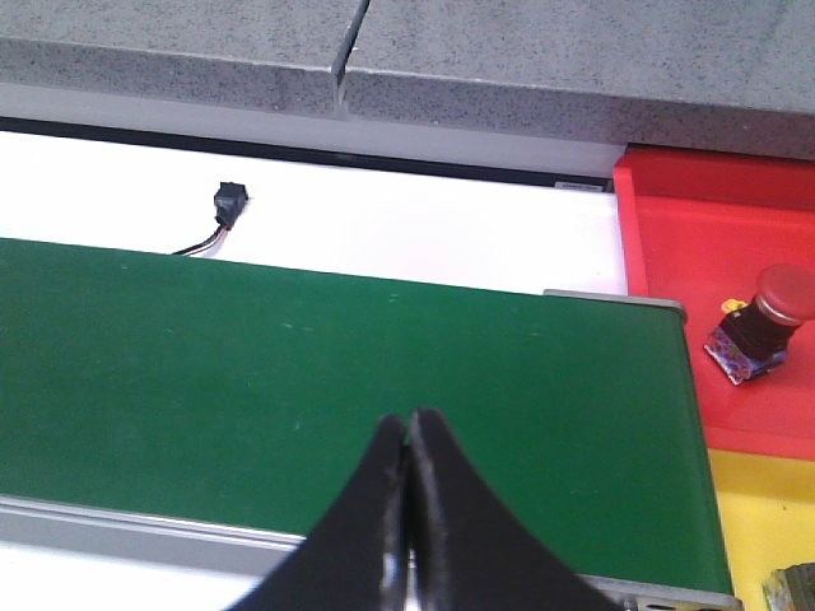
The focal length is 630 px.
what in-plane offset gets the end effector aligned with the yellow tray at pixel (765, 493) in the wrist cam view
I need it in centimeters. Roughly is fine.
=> right: 20, down: 16
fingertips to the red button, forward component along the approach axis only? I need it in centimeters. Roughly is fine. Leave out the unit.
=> 23
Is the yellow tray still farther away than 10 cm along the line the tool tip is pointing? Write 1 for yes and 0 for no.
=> 1
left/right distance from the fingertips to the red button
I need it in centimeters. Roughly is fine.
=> right: 21
